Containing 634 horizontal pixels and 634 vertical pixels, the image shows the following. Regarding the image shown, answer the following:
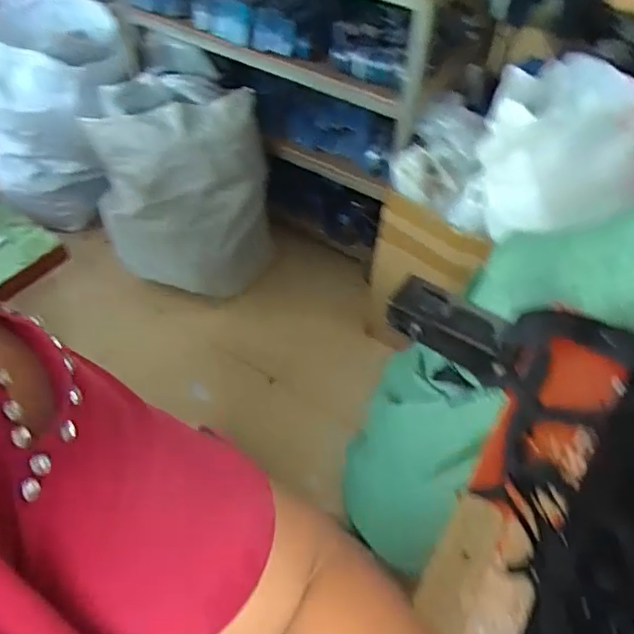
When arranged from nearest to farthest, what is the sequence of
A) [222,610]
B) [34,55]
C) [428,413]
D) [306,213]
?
[222,610], [428,413], [34,55], [306,213]

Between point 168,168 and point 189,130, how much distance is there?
0.432 feet

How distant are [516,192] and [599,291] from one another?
63.4cm

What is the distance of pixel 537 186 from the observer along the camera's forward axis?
4.386ft

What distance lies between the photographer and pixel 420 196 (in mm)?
1491

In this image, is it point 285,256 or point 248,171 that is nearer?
point 248,171

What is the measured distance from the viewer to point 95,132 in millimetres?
1581

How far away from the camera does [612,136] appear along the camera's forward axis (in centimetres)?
121.8

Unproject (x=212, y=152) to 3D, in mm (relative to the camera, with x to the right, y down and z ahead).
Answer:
(-296, -466, 1651)

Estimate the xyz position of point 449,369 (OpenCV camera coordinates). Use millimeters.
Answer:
(259, 102, 1142)

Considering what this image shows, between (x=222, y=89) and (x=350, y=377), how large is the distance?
0.931 m

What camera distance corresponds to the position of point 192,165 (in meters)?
1.667

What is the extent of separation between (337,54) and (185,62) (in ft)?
1.583

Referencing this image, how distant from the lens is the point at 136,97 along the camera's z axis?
157.1 centimetres

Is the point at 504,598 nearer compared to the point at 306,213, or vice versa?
the point at 504,598

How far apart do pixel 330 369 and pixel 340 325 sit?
145mm

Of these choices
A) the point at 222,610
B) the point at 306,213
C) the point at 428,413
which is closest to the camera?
the point at 222,610

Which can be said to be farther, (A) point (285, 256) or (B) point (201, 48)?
(A) point (285, 256)

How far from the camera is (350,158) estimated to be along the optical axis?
5.748 feet

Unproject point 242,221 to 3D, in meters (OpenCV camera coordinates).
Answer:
(-0.231, -0.296, 1.807)

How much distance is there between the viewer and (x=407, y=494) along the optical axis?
1130mm

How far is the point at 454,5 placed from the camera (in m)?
1.495

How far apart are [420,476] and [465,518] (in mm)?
672
